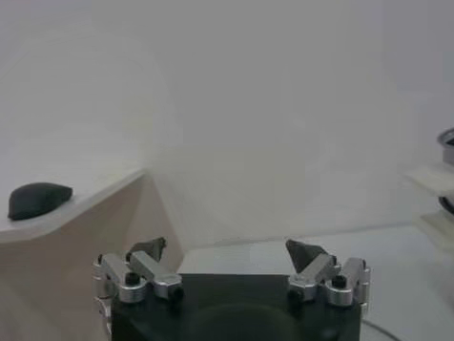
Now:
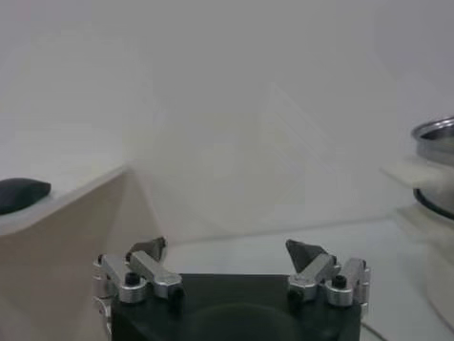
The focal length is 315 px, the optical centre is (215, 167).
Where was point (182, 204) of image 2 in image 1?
[199, 208]
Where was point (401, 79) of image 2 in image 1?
[422, 83]
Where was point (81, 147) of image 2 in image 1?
[99, 151]
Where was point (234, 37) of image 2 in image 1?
[251, 42]
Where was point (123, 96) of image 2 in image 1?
[141, 101]
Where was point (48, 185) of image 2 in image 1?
[69, 190]
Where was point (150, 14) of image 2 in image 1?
[168, 20]
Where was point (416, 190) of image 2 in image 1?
[442, 198]
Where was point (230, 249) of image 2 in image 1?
[247, 254]
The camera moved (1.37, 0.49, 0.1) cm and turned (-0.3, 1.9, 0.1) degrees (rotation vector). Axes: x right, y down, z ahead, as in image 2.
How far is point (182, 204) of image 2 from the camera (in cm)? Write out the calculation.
In image 1: (199, 208)
Lens distortion: small
Corrected for the turn = (199, 208) rotated by (0.3, -1.9, -0.1) degrees = (189, 206)
Parallax in x = 189 - 182 = 7 px, too small to triangulate
Depth by eye ≈ 69.7 cm
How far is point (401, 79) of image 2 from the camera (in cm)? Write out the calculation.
In image 1: (422, 83)
Lens distortion: small
Corrected for the turn = (422, 83) rotated by (0.3, -1.9, -0.1) degrees = (407, 83)
Parallax in x = 407 - 401 = 6 px, too small to triangulate
Depth by eye ≈ 58.2 cm
